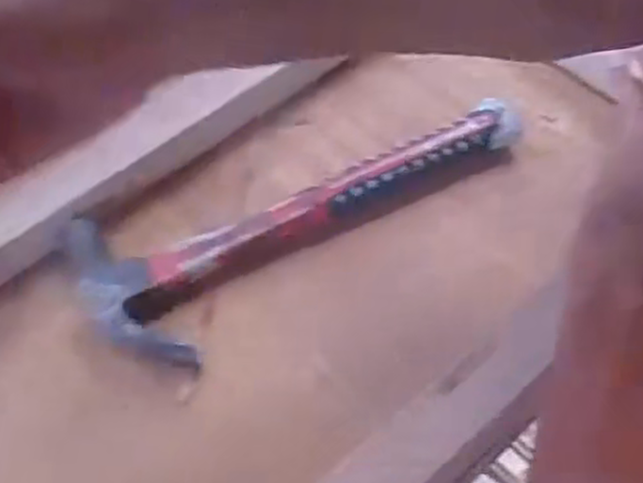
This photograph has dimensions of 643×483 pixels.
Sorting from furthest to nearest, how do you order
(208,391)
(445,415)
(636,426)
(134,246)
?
(134,246)
(208,391)
(445,415)
(636,426)

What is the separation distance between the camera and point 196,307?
509 mm

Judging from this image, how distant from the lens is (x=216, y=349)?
485 mm

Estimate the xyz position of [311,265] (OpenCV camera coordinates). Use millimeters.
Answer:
(-7, 16, 517)

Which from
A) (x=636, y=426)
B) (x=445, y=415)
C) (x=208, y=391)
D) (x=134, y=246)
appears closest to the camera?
(x=636, y=426)

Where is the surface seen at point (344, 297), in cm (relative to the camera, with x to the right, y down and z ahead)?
(1.5, 3.7, 49.5)

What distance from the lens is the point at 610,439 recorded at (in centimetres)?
35.0

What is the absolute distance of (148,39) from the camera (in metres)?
0.290

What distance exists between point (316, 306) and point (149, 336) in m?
0.108

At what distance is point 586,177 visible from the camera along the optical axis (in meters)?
0.552

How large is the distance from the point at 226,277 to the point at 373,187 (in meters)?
0.118

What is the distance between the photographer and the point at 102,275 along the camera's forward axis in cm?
49.9

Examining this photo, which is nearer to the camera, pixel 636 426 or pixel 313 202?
pixel 636 426

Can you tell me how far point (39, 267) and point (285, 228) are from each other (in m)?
0.169

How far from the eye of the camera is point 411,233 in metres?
0.528

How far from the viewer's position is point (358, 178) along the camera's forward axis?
52.2 cm

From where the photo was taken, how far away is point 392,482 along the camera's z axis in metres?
0.392

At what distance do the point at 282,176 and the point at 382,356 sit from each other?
181 mm

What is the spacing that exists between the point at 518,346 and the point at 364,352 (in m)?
0.096

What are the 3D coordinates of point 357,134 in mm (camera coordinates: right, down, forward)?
(28, -84, 590)

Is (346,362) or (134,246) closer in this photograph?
(346,362)

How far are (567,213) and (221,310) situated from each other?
0.252 meters
